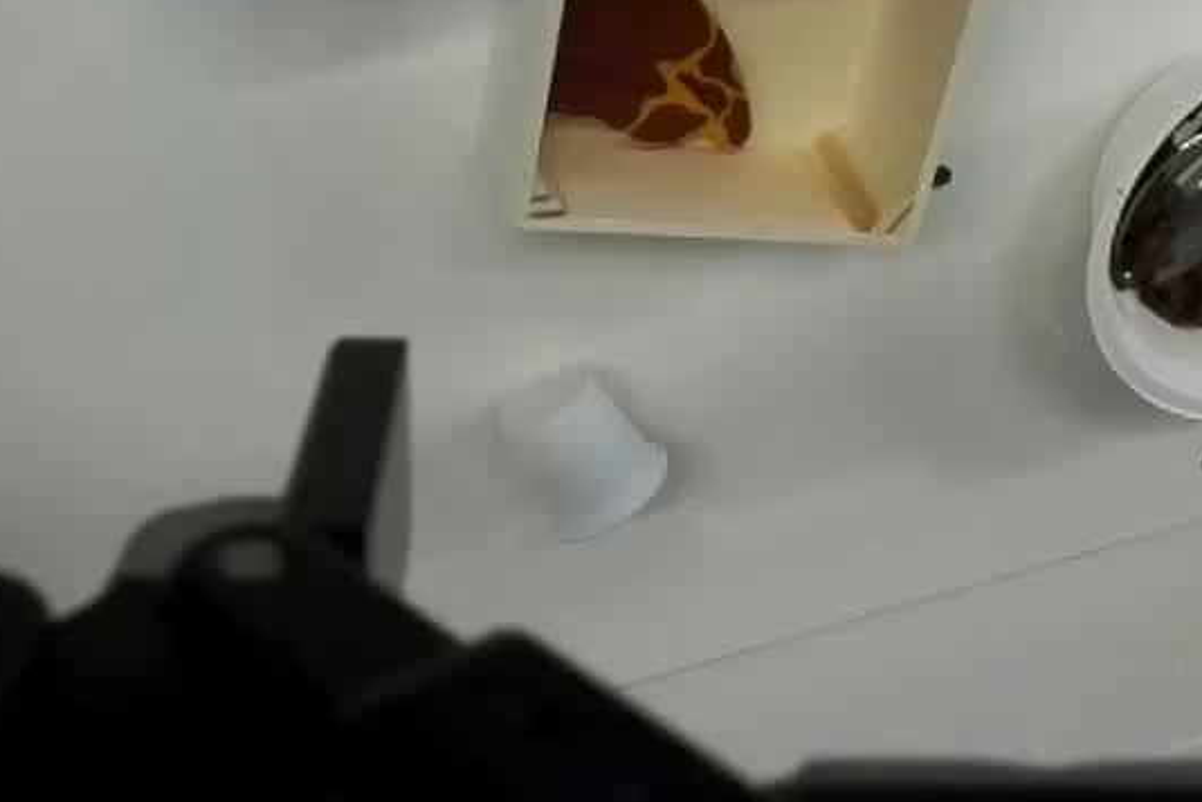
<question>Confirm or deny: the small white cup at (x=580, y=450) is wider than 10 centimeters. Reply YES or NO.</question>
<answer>NO.</answer>
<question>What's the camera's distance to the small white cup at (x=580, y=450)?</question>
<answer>582 millimeters.</answer>
